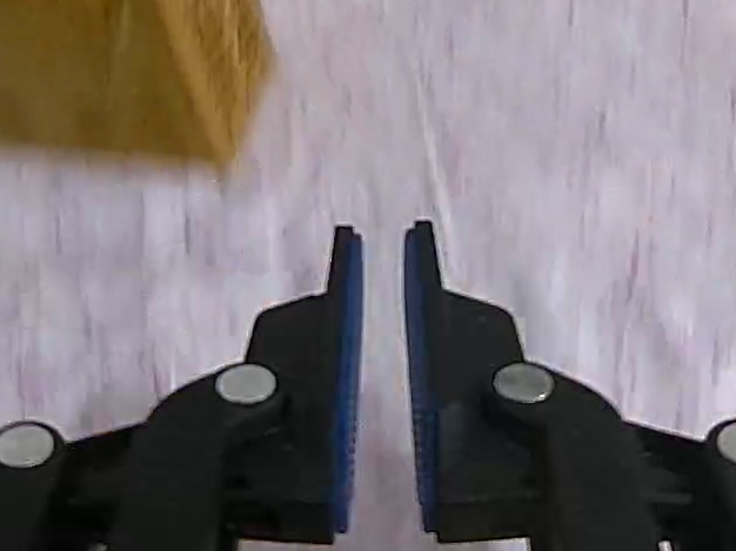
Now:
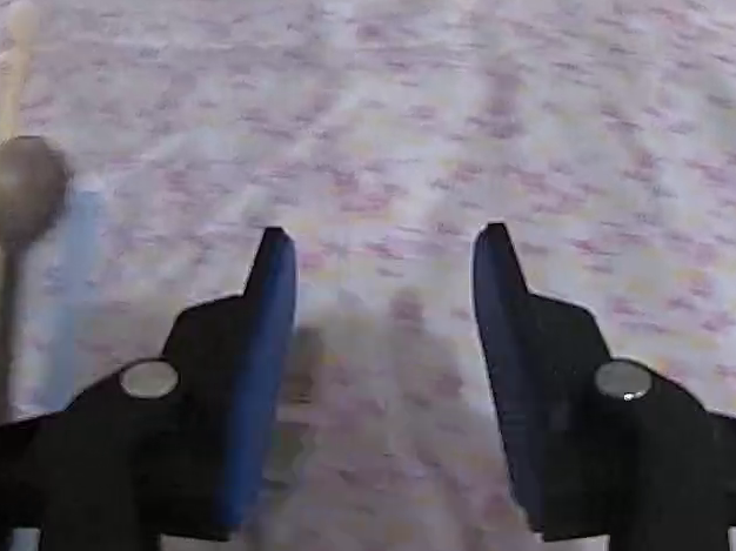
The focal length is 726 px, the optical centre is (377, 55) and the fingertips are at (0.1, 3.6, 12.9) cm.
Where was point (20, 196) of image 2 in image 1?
out of view
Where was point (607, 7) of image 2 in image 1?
[419, 197]
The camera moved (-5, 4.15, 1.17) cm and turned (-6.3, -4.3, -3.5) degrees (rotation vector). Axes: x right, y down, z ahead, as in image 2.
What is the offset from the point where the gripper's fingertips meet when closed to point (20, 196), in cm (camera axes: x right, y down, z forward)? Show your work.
Match in image 1: out of view, so can't triangulate
Depth by eye ≈ 21.5 cm
Right of the camera ≈ -11.7 cm
Down from the camera ≈ 4.7 cm
Offset = (right, down, depth) - fingertips = (-11.7, 4.7, 21.5) - (0.1, 3.6, 12.9) = (-11.8, 1.1, 8.6) cm
Between the fingers? no
